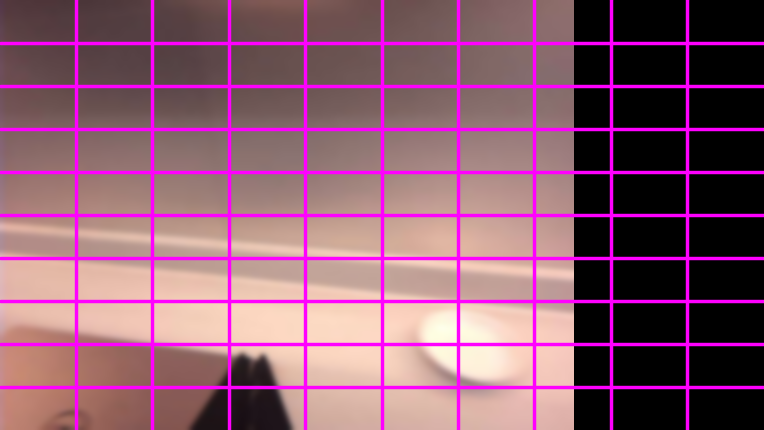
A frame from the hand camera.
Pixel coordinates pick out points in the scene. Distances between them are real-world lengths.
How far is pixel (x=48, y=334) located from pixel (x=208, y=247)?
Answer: about 21.5 cm
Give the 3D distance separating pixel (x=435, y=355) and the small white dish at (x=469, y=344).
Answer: about 5.0 cm
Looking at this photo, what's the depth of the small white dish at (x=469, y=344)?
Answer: about 45.3 cm
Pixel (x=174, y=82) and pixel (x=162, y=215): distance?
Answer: about 19.4 cm
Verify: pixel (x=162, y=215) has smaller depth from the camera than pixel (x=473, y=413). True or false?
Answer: false
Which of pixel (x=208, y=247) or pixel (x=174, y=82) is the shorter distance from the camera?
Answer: pixel (x=174, y=82)
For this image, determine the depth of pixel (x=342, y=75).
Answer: about 44.7 cm
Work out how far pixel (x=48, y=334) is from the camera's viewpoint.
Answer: about 47.3 cm
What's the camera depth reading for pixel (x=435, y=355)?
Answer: about 43.1 cm
